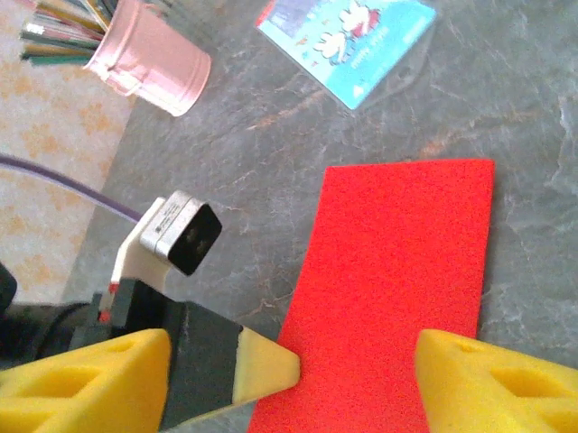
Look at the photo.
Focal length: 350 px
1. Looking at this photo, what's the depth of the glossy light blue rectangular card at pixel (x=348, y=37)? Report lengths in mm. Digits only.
270
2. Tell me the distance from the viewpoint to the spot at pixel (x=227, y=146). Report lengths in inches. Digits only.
13.9
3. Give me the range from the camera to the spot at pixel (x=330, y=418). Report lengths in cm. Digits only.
18.4
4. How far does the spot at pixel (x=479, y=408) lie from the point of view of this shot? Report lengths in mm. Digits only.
64
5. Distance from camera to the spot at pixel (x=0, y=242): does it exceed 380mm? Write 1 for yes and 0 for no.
1
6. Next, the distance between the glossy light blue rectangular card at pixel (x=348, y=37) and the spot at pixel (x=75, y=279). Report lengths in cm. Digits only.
51.1
